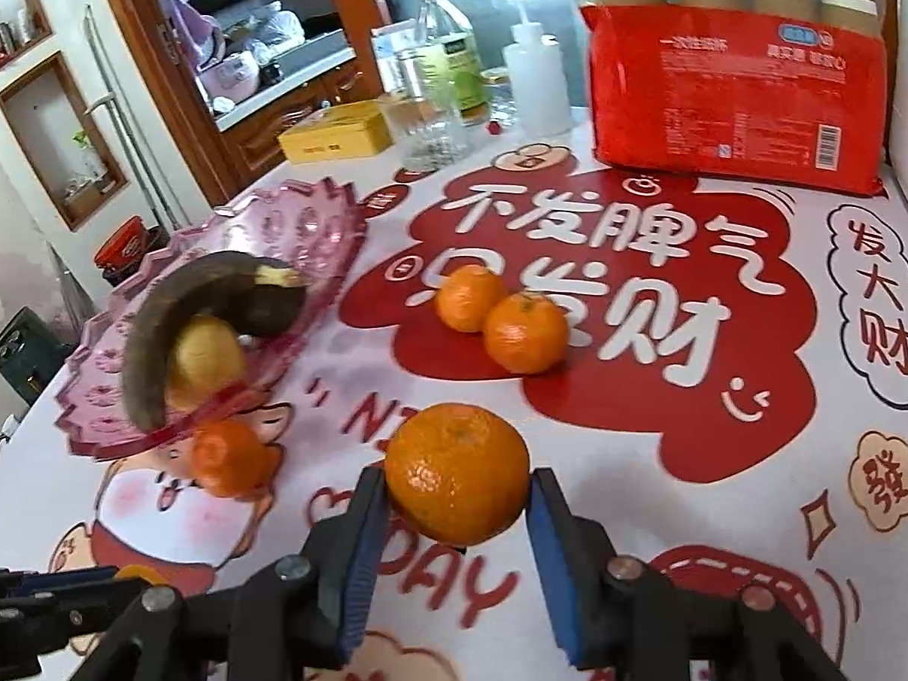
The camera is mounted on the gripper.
Based on the image, is the larger orange mandarin less than 8.5 centimeters across? Return a boolean.

True

Which direction in the image, down or up, should the yellow tin at pixel (335, 132) be moved toward the larger orange mandarin?

Down.

Destination is the yellow tin at pixel (335, 132). Moving the larger orange mandarin there: closer to the camera or farther from the camera?

Farther.

